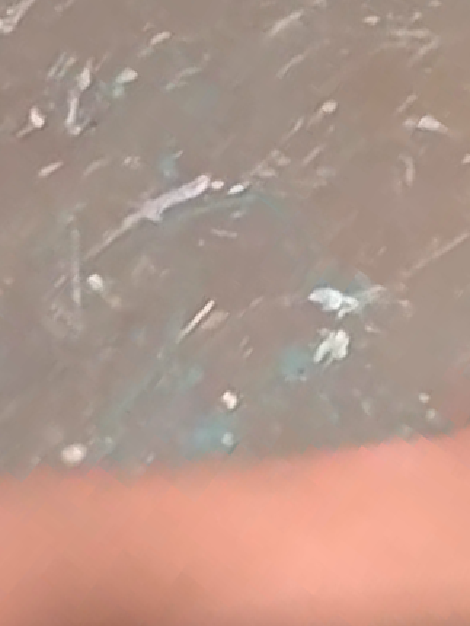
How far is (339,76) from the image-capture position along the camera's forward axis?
47.7cm

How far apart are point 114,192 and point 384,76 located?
13.2 cm

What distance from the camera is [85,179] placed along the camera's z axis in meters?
0.467

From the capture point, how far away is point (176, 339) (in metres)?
0.441

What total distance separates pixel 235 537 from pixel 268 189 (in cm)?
24.3

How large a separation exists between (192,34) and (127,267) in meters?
0.117

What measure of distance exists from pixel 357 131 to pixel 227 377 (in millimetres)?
124

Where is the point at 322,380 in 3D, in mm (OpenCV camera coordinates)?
(35, 26, 431)

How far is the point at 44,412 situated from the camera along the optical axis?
0.435m

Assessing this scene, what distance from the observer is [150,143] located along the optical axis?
472 millimetres

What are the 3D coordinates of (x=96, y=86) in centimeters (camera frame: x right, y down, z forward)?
(-6.2, -10.2, 48.2)

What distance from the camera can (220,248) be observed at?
45.2 cm

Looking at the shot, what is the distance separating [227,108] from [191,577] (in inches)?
10.95

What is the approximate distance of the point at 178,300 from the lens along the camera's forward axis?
17.55 inches

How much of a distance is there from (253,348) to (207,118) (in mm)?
109

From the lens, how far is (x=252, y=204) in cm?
45.9

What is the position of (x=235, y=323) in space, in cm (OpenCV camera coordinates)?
(0.0, 0.4, 44.1)

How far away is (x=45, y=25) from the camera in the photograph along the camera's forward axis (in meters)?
0.495
